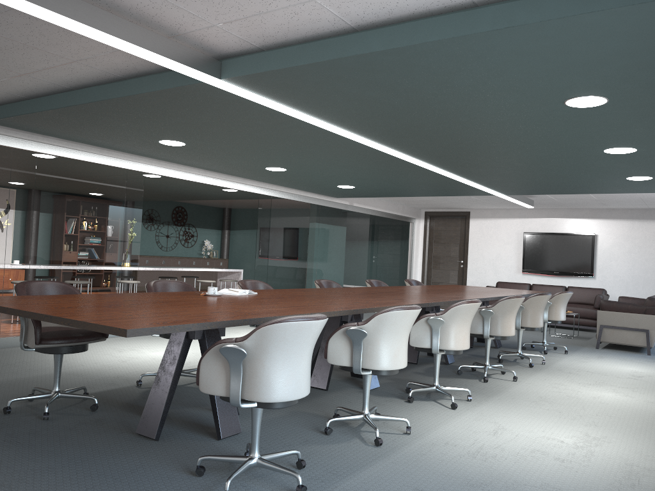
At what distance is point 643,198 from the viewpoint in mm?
8844

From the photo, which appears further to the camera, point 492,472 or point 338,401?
point 338,401

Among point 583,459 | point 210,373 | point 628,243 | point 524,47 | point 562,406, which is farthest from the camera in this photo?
point 628,243

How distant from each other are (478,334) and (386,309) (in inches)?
89.7

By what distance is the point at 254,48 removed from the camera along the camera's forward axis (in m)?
3.28

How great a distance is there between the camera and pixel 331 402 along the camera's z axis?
3953 mm

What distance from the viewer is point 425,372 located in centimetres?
522

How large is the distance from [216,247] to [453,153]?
11.3 metres

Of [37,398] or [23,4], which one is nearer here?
[23,4]

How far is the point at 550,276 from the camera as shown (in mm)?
11053

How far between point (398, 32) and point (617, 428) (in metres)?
2.86

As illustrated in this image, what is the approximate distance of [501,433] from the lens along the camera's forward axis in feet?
11.3

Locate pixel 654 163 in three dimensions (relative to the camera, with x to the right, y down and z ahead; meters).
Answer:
(3.01, -0.75, 5.23)

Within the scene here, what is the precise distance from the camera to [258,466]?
250 centimetres

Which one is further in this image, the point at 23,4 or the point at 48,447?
the point at 48,447

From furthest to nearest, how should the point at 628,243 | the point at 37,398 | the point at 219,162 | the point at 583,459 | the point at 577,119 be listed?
the point at 628,243 > the point at 219,162 > the point at 577,119 > the point at 37,398 > the point at 583,459

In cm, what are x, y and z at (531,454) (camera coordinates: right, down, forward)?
(110, 113, 307)

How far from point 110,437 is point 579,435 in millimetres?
2731

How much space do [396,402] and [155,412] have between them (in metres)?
1.77

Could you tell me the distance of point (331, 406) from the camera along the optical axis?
151 inches

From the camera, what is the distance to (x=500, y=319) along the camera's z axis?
16.3ft

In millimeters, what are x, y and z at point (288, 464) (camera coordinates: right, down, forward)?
(-187, 1057, 2736)

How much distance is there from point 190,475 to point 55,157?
4.23m
